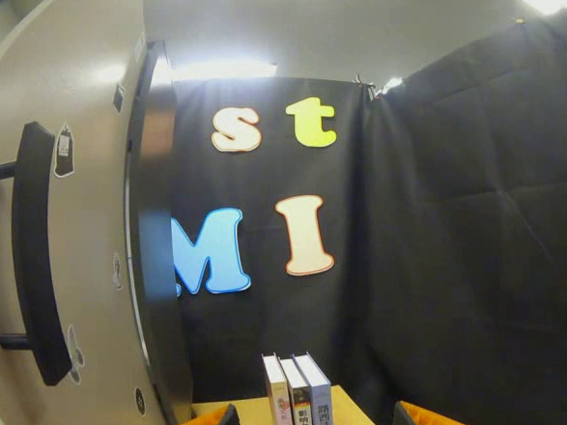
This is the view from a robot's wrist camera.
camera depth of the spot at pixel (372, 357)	0.91 metres
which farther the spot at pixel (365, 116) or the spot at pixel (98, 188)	the spot at pixel (365, 116)
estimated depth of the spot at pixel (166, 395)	0.38 metres
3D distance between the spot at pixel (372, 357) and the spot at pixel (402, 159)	0.79 metres
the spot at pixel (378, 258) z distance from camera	1.00 metres
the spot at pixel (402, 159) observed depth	1.00 metres
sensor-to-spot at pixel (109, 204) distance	0.35 metres
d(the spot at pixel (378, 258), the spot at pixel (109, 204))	0.86 metres
